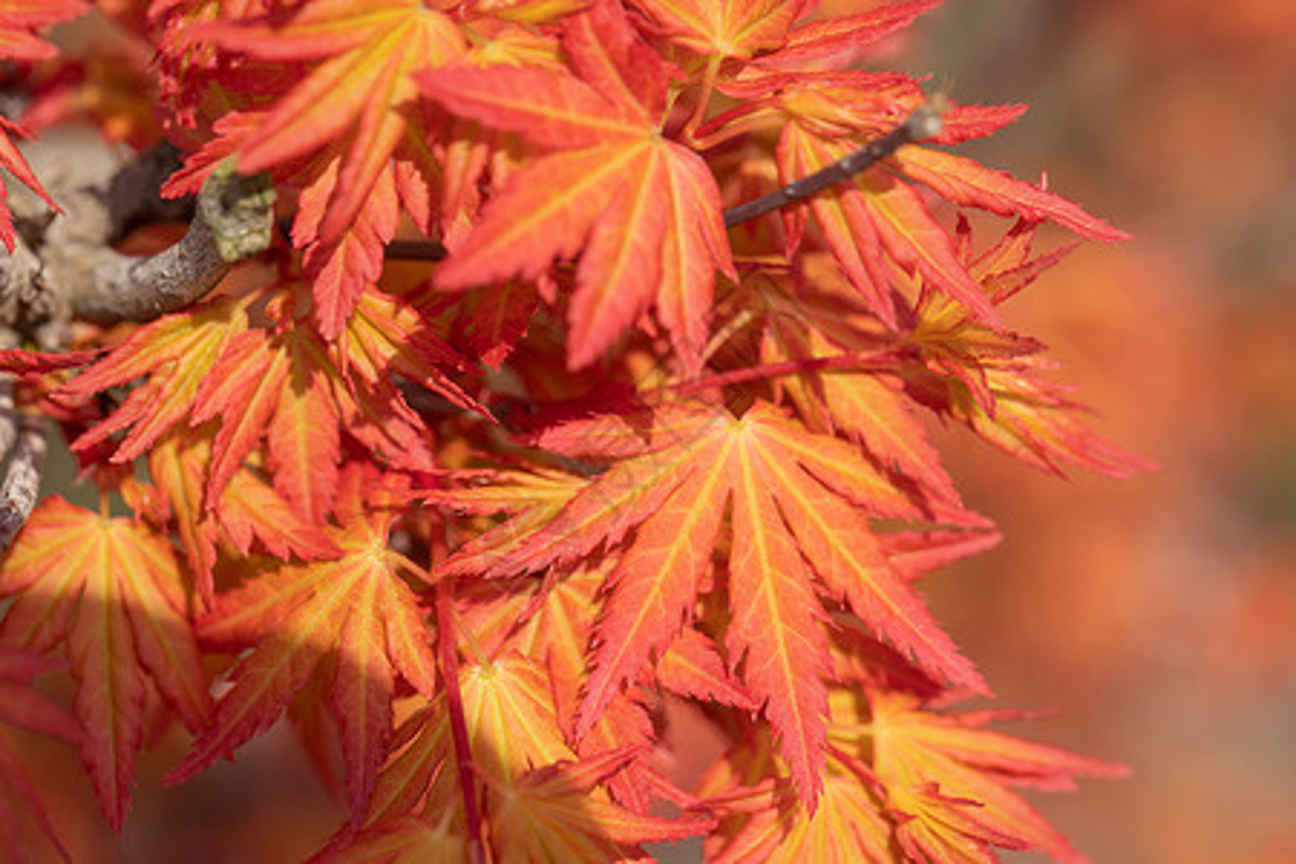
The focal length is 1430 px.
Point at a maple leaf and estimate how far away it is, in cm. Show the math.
Pixel: (764, 560)
Endpoints: (493, 531), (977, 675)
Span in the image = √((977 − 493)² + (675 − 531)²) = 505 px
Actual span ≈ 6.1 cm
Depth = focal length × actual span ÷ span in the image = 1430 × 6.1 ÷ 505 = 17.3 cm
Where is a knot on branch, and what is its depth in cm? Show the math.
Pixel: (237, 211)
Endpoints: (228, 165), (246, 254)
Span in the image = √((246 − 228)² + (254 − 165)²) = 91 px
Actual span ≈ 1.1 cm
Depth = focal length × actual span ÷ span in the image = 1430 × 1.1 ÷ 91 = 17.3 cm
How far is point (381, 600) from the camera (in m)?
0.18
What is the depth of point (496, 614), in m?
0.18
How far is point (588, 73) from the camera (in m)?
0.15
